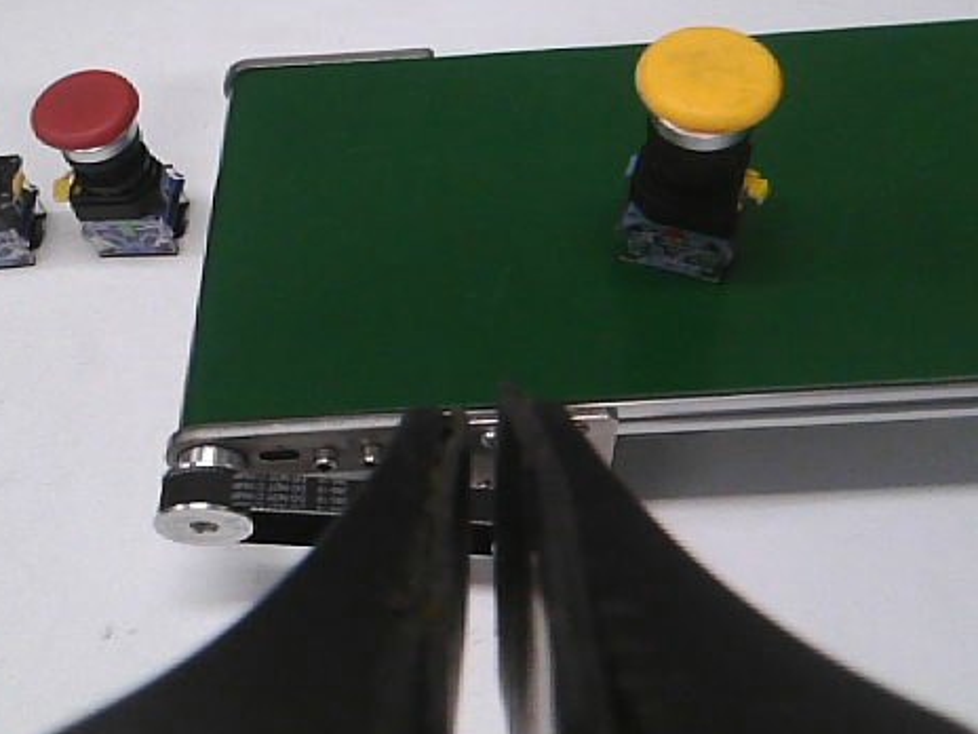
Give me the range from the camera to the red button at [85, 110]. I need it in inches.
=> 15
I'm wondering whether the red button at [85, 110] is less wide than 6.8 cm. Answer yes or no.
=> yes
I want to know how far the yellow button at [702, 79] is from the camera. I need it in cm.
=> 28
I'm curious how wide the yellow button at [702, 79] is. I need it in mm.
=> 38
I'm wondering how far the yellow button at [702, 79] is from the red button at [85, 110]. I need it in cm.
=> 23
